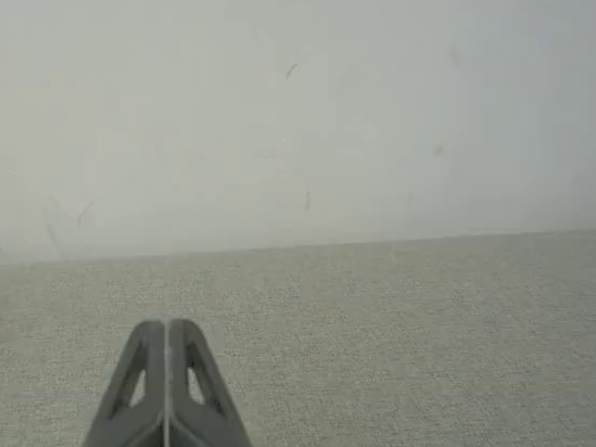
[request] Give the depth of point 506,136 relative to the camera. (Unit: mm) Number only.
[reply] 589
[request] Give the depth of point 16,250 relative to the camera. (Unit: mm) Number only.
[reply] 515
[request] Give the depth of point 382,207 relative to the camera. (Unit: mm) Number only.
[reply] 598
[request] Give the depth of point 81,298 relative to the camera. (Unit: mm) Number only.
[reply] 360
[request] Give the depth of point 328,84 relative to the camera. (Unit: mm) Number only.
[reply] 512
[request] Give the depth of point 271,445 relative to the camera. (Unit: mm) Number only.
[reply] 258
